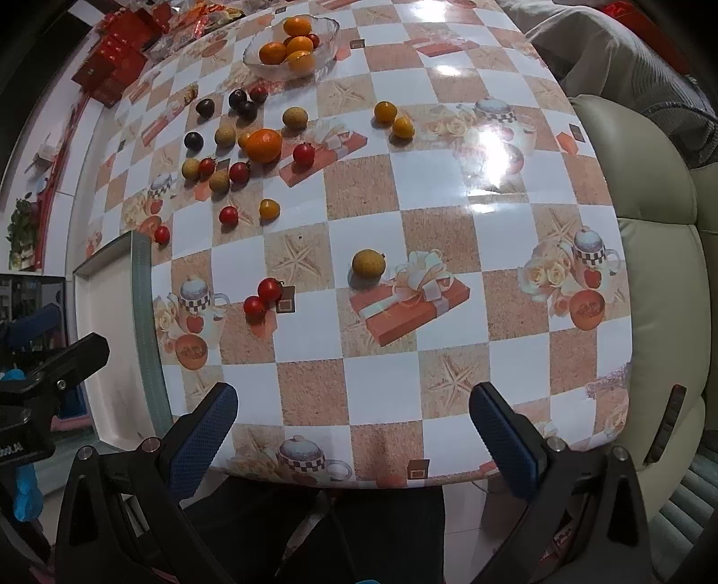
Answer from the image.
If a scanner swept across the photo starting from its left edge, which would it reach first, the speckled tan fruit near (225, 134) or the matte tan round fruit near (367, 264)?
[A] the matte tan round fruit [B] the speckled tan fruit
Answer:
[B]
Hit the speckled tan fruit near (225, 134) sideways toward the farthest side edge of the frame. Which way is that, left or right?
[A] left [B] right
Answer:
[B]
